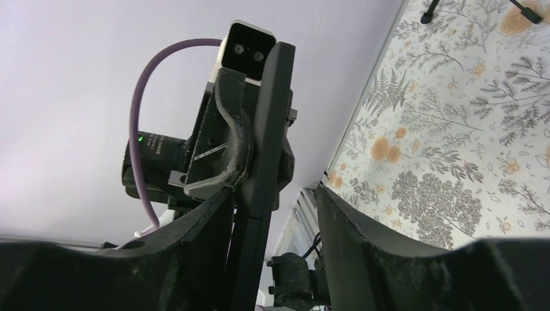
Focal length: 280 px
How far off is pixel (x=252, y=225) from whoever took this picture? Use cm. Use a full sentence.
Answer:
The distance from the camera to pixel (x=252, y=225) is 11.0cm.
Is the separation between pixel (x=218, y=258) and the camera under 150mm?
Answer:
yes
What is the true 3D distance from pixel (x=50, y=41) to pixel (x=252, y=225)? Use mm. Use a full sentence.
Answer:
Measured in 3D, the distance from pixel (x=50, y=41) to pixel (x=252, y=225) is 648mm.
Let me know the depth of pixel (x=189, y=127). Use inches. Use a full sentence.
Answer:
Pixel (x=189, y=127) is at a depth of 25.9in.
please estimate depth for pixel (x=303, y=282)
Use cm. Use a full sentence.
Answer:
From the viewpoint of this photo, pixel (x=303, y=282) is 47.7cm away.
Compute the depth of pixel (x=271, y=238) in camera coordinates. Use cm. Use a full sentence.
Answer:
Relative to the camera, pixel (x=271, y=238) sits at a depth of 86.7cm.
